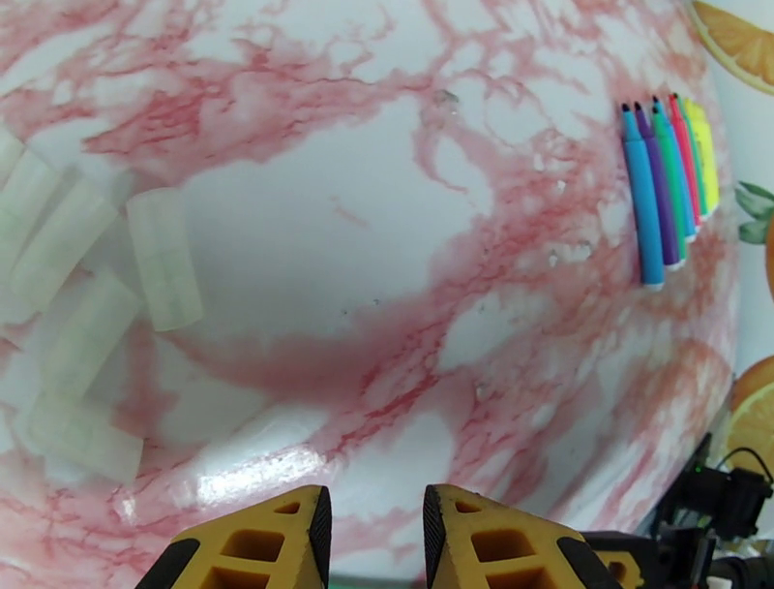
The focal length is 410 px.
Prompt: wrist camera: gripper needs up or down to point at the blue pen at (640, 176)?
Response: up

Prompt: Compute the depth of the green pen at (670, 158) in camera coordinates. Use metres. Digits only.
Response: 0.230

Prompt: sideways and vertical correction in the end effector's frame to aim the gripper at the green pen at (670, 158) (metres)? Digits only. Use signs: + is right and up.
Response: [0.217, 0.072]

